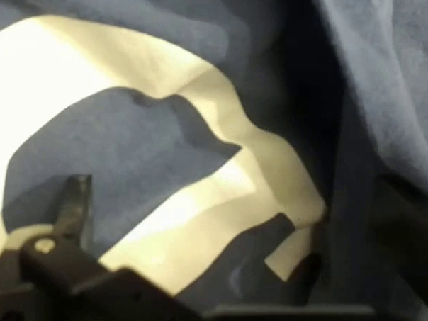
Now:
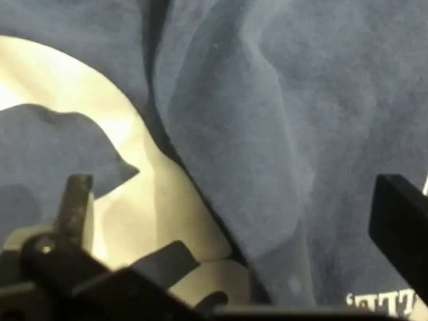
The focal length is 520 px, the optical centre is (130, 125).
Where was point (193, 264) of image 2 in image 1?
[287, 234]
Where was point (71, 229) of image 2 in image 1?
on the gripper
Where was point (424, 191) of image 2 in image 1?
out of view
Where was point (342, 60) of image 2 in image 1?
out of view
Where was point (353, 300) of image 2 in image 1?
out of view
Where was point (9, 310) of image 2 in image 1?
on the gripper
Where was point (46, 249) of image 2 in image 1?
on the gripper
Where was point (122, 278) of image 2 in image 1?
on the gripper
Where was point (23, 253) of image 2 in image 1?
on the gripper
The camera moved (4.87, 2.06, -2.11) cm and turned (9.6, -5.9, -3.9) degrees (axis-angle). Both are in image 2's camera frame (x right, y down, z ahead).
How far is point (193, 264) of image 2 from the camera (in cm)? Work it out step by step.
In image 1: (287, 234)
Lens distortion: small
Corrected for the turn = (287, 234) rotated by (-9.6, 5.9, 3.9) degrees = (346, 349)
Parallax in x = 346 - 193 = 153 px
Pixels from centre = 346 - 130 = 216 px
Depth = (focal length × move right - pixels from centre × move ahead) / parallax = (520 × 4.87 - 216 × (-2.11)) / 153 = (2532.4 - (-455.76)) / 153 = 2988.16 / 153 = 19.5 cm
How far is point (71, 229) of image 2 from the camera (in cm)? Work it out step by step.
In image 1: it moves with the camera, so can't triangulate
Depth by eye ≈ 12.5 cm
